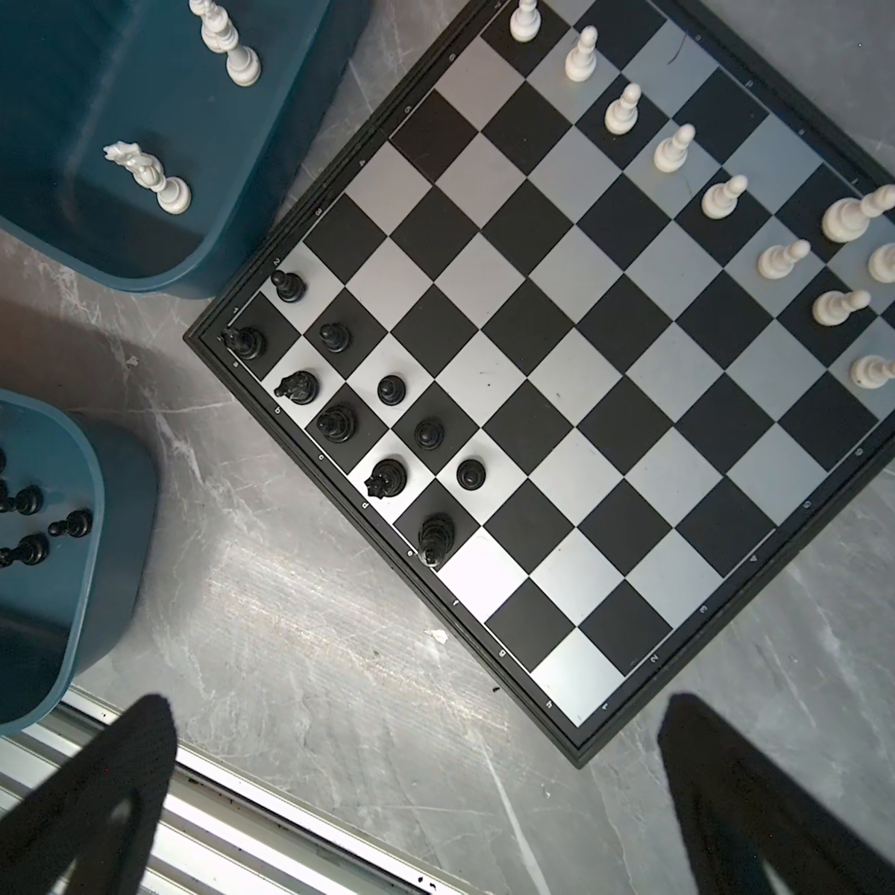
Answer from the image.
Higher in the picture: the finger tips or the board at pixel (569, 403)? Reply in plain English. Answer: In the picture, the board at pixel (569, 403) appears higher than the finger tips.
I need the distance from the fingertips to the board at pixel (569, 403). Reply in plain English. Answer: Distance is 206 mm.
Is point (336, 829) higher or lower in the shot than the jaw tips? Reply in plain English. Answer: Point (336, 829) is lower in the shot.
